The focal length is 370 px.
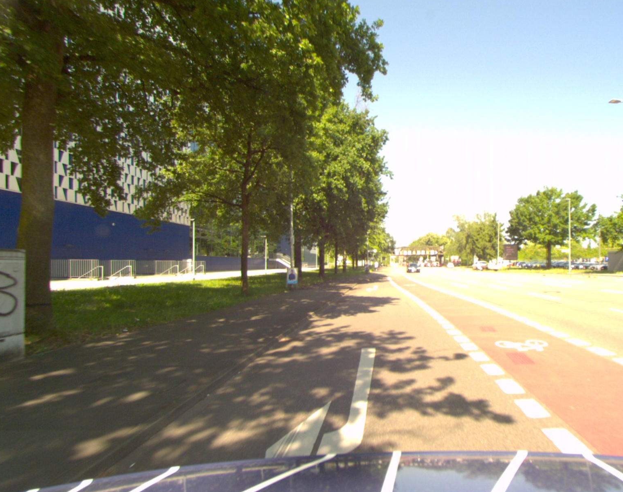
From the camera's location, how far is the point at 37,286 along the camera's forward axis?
24.5ft

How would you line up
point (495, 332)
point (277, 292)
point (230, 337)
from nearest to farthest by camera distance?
point (495, 332) → point (230, 337) → point (277, 292)

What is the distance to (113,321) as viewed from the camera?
10.1 meters

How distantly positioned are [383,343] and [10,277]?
588 centimetres

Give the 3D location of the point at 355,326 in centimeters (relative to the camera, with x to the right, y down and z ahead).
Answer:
(125, 214, 983)

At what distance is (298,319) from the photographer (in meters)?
10.8

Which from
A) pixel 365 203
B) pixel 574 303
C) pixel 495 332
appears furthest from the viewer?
pixel 365 203

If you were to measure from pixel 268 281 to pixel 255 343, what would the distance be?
21734mm

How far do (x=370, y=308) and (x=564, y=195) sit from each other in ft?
179

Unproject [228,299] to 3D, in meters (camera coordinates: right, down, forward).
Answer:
(-3.16, 2.23, 16.54)

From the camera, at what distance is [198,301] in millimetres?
15104

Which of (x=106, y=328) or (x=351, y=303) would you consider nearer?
(x=106, y=328)

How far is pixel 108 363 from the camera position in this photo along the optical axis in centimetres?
675

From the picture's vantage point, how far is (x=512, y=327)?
26.4ft

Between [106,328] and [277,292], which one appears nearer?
[106,328]

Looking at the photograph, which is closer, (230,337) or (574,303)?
(230,337)

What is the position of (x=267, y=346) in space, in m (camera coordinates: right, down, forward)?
(-0.76, 1.98, 7.59)

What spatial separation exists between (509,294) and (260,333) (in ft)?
40.0

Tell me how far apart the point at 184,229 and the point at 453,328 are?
35.8 meters

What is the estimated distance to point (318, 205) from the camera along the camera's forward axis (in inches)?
1112

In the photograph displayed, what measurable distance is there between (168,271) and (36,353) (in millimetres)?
31846

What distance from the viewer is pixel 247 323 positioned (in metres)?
10.6

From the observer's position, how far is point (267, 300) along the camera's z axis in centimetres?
1662
